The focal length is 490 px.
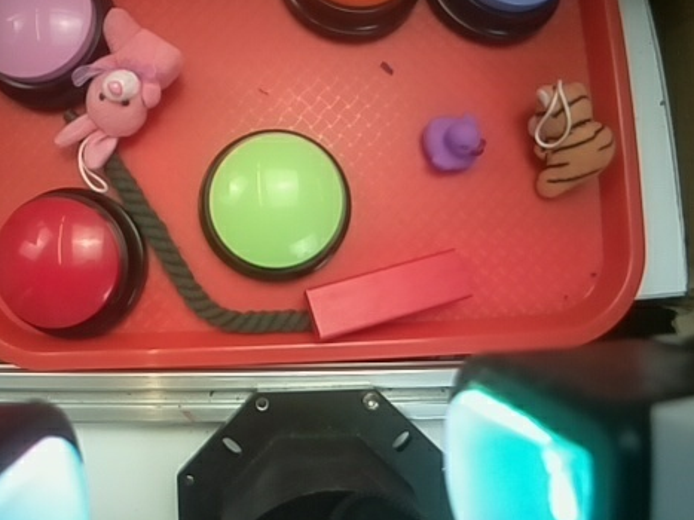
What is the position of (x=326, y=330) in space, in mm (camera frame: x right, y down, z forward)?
(-11, 39, 272)

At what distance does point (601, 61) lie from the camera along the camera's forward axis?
1.048ft

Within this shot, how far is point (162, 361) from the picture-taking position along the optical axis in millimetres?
269

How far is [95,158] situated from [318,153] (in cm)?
12.8

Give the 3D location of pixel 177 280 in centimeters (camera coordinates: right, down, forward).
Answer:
(-9.9, 1.2, 28.1)

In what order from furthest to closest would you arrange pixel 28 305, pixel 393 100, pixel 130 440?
pixel 393 100
pixel 130 440
pixel 28 305

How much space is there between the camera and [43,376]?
0.264 metres

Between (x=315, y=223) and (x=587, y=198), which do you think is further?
(x=587, y=198)

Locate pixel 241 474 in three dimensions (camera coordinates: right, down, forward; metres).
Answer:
(-0.055, 0.114, 0.253)

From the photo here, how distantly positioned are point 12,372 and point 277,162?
200mm

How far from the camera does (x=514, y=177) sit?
0.317m

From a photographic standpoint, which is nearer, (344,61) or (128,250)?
(128,250)

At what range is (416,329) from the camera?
0.298 m

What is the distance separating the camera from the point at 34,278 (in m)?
0.239

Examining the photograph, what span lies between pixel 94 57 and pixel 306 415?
0.235 metres

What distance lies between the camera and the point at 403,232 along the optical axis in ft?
0.995

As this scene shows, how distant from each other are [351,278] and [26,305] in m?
0.180

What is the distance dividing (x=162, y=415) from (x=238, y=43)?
0.228 metres

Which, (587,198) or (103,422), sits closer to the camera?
(103,422)

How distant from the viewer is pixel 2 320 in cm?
26.0

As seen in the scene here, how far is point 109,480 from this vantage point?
0.879ft

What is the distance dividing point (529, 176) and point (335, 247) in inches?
5.24

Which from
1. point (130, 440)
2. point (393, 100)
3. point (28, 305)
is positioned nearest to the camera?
point (28, 305)
